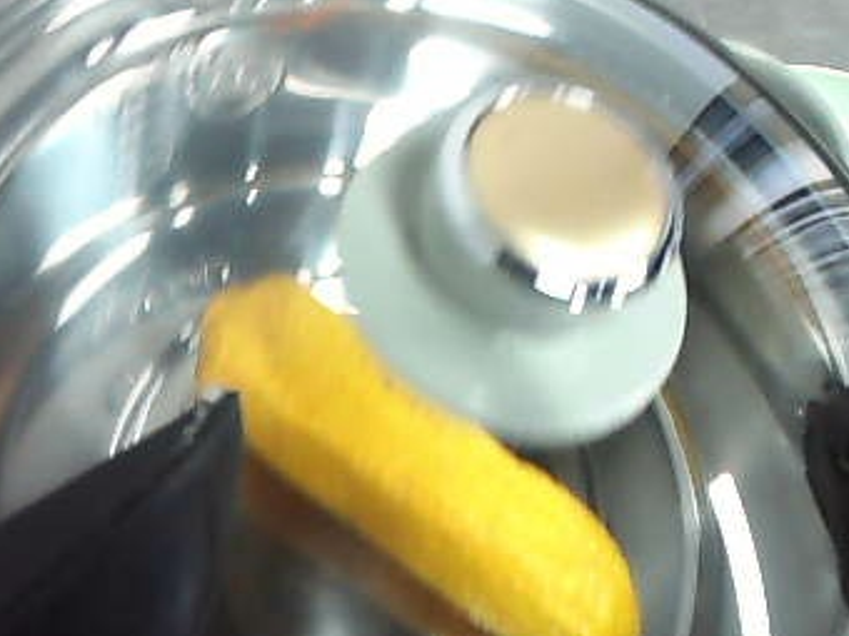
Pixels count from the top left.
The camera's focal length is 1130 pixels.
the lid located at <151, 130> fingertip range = 182 millimeters
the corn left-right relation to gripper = Left
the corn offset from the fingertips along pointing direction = 119 millimeters
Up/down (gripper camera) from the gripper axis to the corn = Down
